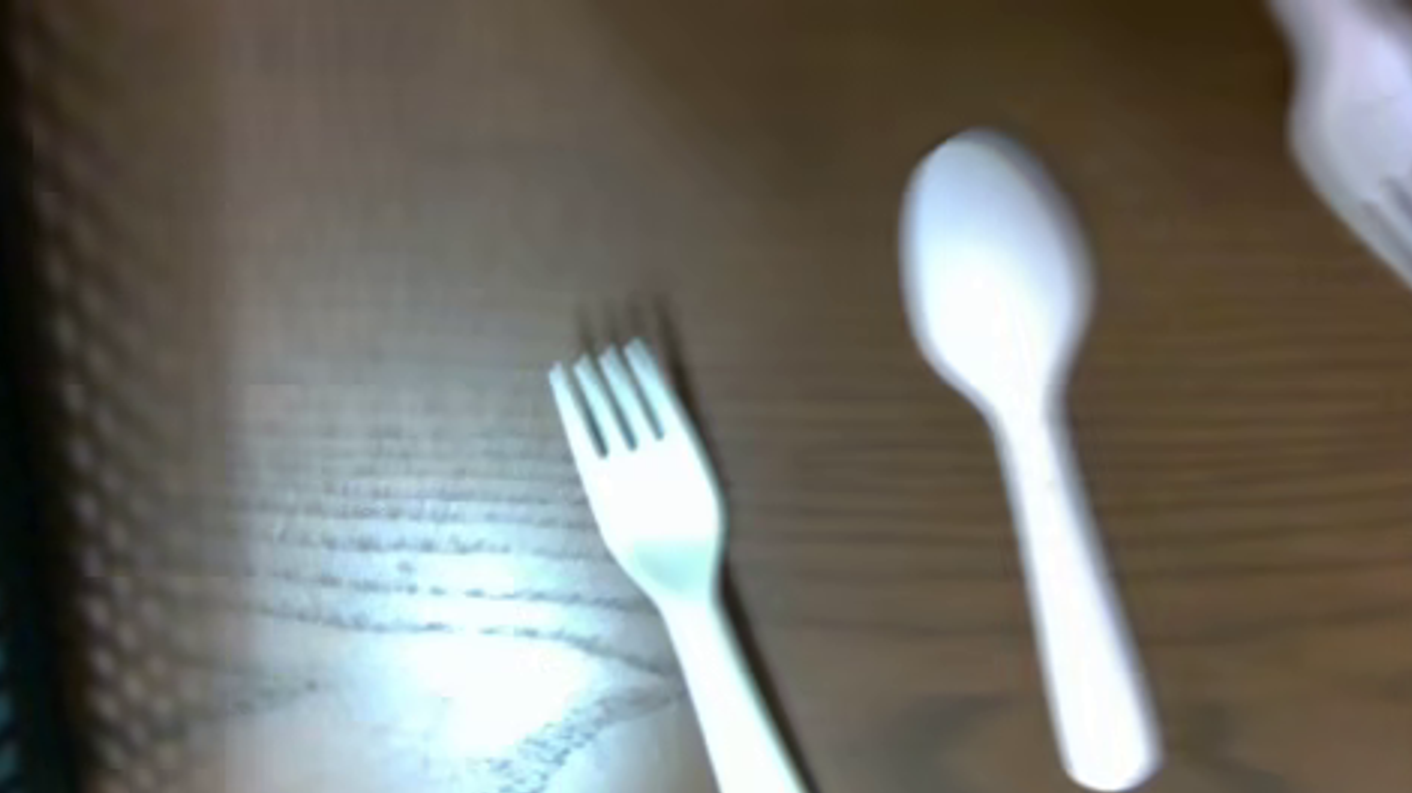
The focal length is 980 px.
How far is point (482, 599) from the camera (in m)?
0.221
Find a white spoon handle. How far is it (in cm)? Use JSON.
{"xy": [1092, 671], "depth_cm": 23.9}
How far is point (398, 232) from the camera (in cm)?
19.0
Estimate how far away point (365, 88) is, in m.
0.180
